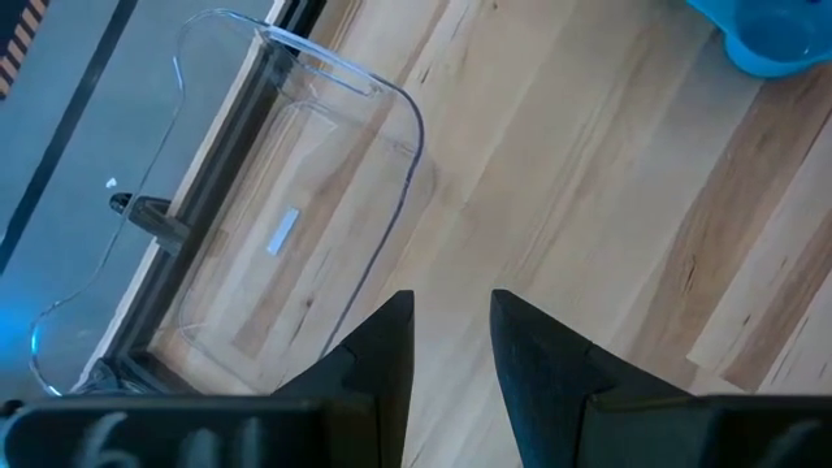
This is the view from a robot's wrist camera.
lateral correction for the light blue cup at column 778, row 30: right
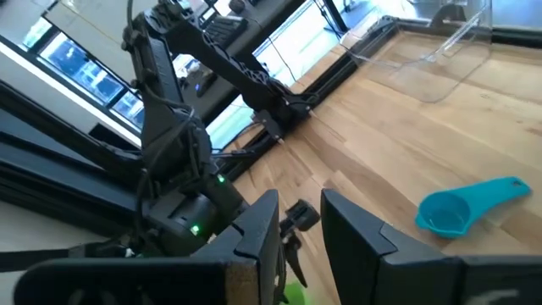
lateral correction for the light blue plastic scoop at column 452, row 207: right
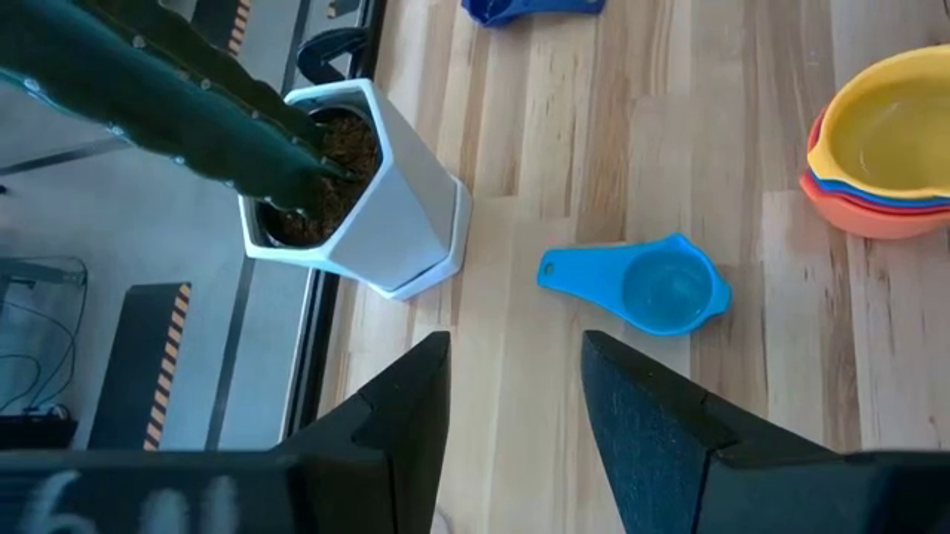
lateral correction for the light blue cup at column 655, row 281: right
